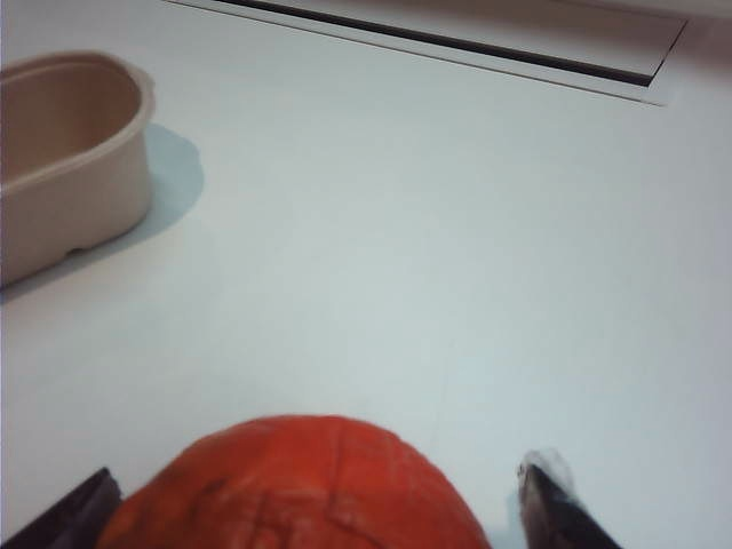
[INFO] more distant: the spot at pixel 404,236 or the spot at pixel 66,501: spot at pixel 404,236
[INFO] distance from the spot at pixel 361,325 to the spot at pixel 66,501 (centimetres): 11.6
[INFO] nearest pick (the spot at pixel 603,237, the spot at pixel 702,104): spot at pixel 603,237
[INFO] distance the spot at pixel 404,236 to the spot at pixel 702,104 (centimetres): 17.8
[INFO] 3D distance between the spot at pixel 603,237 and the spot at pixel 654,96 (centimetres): 11.8
